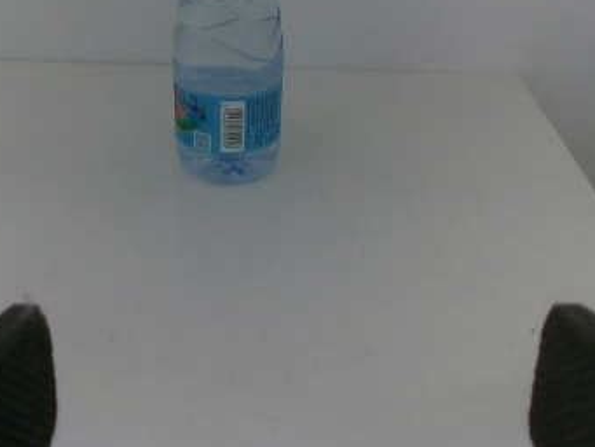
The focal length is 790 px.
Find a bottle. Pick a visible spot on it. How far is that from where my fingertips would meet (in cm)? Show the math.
Where the fingertips would meet: pixel (290, 370), depth ~ 11.9 cm
Bottle: pixel (227, 60), depth ~ 44.4 cm
Ahead = object depth - fingertip depth = 44.4 - 11.9 = 32.5 cm
Right of the fingertips ~ -1.5 cm
Down from the fingertips ~ -8.7 cm
Straight-line distance = sqrt(ahead**2 + right**2 + down**2) = sqrt(32.5**2 + (-1.5)**2 + (-8.7)**2) = 33.7 cm
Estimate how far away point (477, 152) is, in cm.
52.7
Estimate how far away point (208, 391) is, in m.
0.333
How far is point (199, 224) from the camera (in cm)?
44.4
